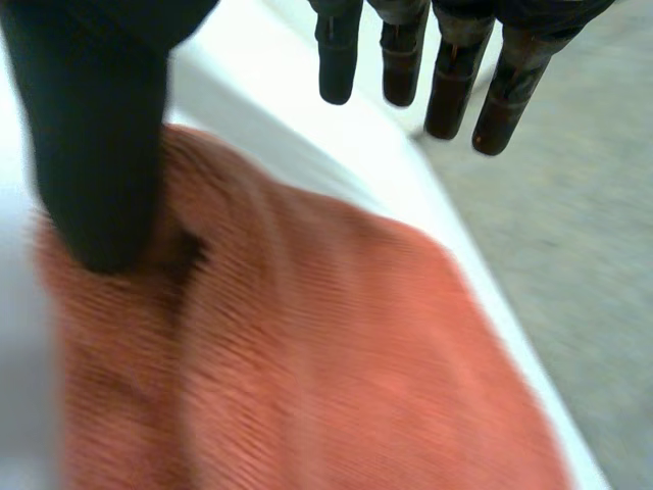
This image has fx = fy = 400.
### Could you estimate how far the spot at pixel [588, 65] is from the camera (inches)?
26.0 inches.

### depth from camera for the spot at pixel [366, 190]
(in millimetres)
442 millimetres.

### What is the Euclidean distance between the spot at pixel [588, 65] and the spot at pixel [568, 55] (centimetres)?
4.5 centimetres.

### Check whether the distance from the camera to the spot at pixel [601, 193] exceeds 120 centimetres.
No.

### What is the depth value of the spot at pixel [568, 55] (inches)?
27.1 inches.

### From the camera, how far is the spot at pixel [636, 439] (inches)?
18.7 inches.

